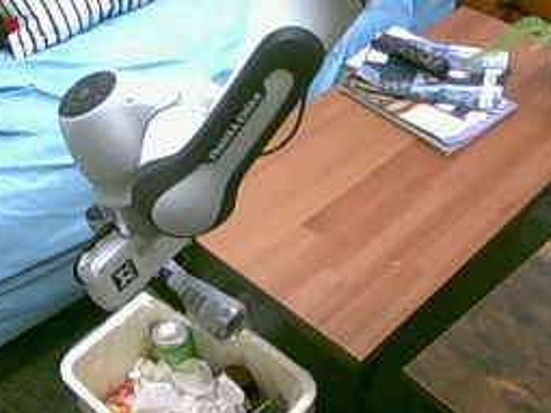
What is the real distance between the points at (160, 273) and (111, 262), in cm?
9.1
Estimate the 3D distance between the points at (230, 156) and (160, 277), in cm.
29.5
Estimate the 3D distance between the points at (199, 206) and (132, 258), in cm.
20.3
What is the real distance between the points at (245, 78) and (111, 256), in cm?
30.6
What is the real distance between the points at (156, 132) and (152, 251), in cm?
19.6
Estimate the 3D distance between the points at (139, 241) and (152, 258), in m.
0.04
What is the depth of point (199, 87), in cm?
89.8
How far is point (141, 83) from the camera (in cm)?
88.8
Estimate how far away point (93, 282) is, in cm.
94.1
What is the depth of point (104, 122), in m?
0.85
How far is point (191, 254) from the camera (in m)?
1.05
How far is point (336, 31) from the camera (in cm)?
77.9
